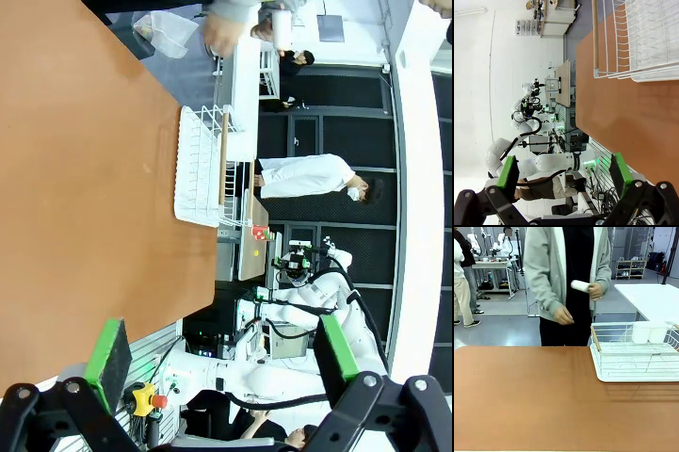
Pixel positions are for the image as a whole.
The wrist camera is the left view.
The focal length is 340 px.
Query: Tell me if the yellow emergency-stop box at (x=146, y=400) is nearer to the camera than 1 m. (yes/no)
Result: yes
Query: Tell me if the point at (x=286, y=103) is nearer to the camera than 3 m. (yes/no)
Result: no
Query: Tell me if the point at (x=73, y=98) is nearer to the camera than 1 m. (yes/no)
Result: yes
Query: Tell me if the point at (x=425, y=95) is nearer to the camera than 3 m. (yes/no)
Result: no
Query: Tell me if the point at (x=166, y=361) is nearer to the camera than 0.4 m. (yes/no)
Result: no
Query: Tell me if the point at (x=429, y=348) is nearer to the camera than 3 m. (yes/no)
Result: no
